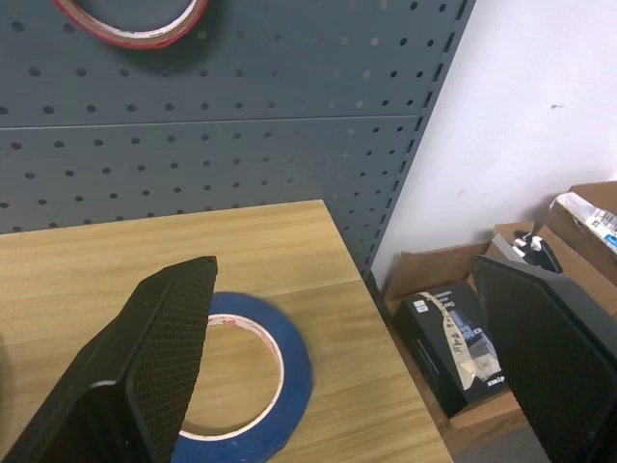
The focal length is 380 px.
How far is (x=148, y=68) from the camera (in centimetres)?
24.0

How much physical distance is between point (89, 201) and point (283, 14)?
201 mm

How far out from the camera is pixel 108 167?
280 millimetres

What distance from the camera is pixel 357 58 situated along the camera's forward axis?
281 millimetres

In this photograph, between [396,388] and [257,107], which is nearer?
[396,388]

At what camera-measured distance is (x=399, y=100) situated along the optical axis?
322mm

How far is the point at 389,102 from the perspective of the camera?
0.321 meters

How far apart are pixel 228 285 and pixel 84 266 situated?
110mm

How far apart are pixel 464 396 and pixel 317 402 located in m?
0.513

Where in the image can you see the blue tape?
(274,385)

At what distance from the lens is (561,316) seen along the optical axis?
6.8 centimetres

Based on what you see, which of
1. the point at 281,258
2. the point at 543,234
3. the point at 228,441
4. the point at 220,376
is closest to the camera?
the point at 228,441

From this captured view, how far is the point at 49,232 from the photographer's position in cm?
30.2

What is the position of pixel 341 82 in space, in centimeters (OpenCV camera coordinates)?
(2.9, -11.4, 29.0)

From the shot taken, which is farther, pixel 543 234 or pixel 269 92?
pixel 543 234

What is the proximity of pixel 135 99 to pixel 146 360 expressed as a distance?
0.235 m

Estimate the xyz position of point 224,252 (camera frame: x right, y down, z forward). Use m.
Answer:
(-0.065, 0.017, 0.313)

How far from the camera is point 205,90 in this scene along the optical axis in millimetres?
261
